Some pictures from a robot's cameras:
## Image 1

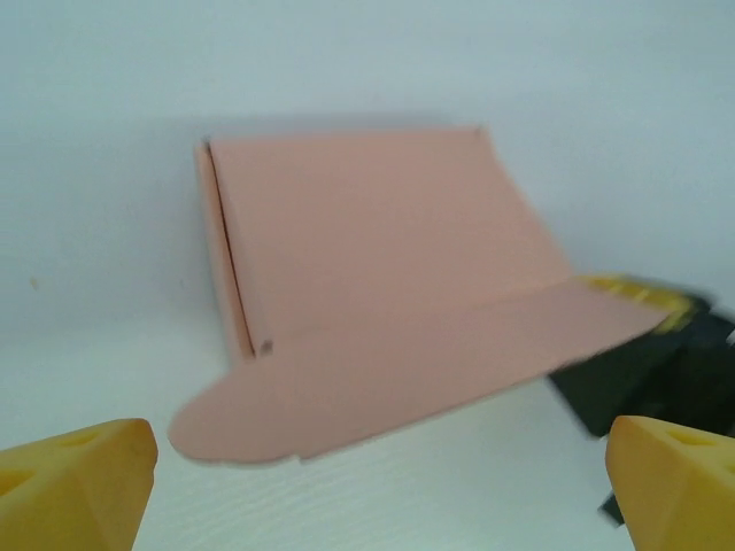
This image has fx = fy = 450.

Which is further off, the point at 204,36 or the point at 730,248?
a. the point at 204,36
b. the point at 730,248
b
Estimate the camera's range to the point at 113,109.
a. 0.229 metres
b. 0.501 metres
a
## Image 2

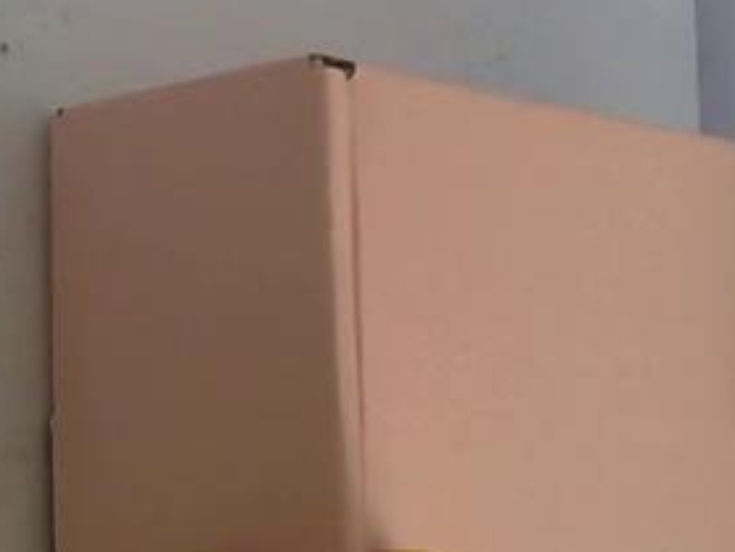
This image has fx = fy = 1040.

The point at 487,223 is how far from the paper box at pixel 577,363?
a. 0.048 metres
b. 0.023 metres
b
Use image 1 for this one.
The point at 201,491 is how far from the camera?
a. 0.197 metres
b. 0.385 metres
a
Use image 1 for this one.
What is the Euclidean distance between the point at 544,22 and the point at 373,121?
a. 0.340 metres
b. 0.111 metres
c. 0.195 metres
c
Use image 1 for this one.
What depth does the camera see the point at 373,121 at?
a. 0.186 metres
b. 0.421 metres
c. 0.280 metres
c
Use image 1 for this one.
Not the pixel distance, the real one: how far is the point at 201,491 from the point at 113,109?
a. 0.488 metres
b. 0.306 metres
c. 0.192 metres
c
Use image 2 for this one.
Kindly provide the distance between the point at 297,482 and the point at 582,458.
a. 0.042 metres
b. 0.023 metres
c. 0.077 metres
a
